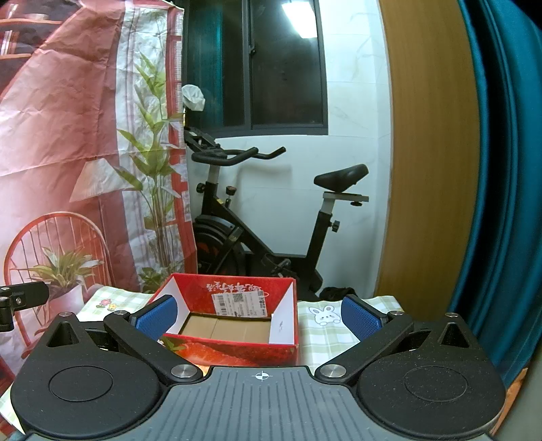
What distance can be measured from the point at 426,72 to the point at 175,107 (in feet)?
3.285

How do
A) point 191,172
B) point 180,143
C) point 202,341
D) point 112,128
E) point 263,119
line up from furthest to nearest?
1. point 263,119
2. point 191,172
3. point 180,143
4. point 112,128
5. point 202,341

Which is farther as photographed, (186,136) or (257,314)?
(186,136)

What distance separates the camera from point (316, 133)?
1275 millimetres

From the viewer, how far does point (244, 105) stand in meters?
1.459

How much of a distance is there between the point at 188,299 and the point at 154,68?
922mm

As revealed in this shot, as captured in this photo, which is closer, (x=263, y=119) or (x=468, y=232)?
(x=468, y=232)

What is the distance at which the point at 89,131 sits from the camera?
2.079 ft

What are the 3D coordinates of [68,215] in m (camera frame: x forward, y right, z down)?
(0.615, -0.586, -0.065)

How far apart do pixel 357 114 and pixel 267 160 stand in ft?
1.872

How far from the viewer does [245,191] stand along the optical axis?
150.0 cm

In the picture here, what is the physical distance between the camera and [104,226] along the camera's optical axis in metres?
0.763

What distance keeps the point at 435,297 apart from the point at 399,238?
10.43 inches

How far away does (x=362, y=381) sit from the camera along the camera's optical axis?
0.051 m

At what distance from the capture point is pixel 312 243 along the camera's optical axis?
3.780ft

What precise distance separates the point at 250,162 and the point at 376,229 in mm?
799

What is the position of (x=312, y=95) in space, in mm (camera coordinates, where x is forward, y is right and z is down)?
(1306, 315, -835)

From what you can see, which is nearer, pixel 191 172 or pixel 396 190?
pixel 396 190

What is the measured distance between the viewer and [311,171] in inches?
52.63

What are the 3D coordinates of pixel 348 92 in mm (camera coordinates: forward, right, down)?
(1116, 465, -759)

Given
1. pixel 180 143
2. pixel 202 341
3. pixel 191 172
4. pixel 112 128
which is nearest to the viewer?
pixel 202 341

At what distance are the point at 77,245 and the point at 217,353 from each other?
1.964ft

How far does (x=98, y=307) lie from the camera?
0.650m
